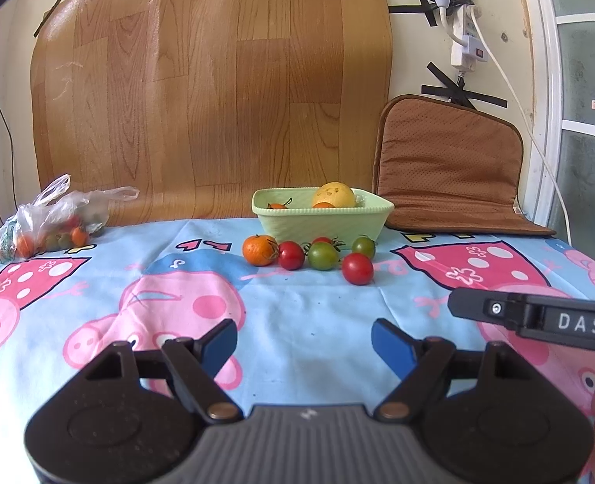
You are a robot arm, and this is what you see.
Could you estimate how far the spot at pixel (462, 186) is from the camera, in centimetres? 52.4 cm.
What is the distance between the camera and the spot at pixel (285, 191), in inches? 18.4 in.
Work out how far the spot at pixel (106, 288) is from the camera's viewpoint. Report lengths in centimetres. 25.3 cm.
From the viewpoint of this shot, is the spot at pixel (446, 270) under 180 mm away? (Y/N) N.
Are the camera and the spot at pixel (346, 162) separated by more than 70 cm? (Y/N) N.
